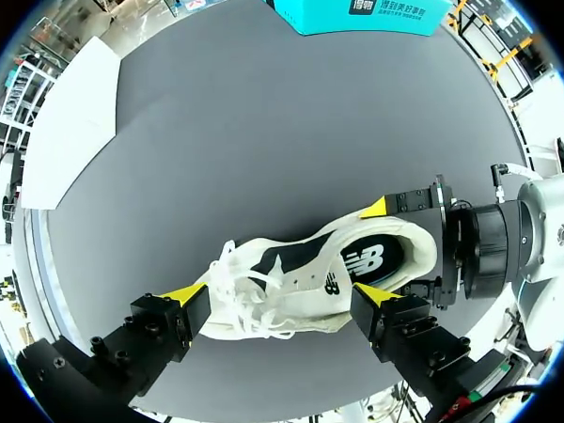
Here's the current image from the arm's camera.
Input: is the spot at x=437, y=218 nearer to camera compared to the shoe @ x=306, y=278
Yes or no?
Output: No.
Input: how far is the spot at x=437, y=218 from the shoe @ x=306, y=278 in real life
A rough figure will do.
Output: 25cm.
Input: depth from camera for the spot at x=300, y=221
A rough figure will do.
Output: 25cm.
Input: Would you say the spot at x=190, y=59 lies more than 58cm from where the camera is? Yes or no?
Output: No.
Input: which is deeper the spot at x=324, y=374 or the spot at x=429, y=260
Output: The spot at x=324, y=374.
